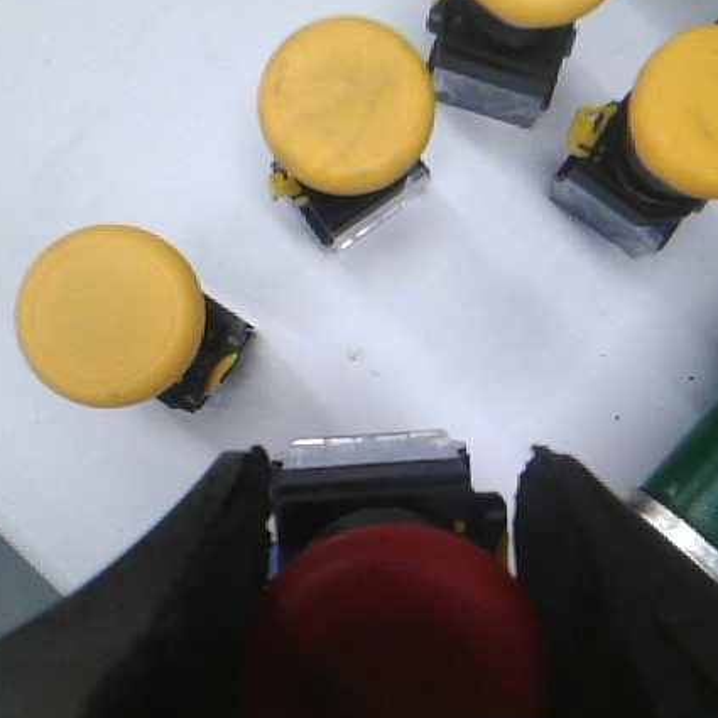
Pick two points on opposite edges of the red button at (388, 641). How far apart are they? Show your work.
Physical span ~ 3.6 cm
Edges: (252, 641), (538, 641)
Apparent span = 538 - 252 = 286 px
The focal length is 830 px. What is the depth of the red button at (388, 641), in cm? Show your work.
Depth = focal length * physical span / apparent span = 830 * 3.6 / 286 = 10.4 cm
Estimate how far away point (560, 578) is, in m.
0.107
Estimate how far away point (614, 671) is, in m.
0.086
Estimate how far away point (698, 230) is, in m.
0.255
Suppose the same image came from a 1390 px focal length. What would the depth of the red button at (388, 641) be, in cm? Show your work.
Depth = focal length * physical span / apparent span = 1390 * 3.6 / 286 = 17.5 cm
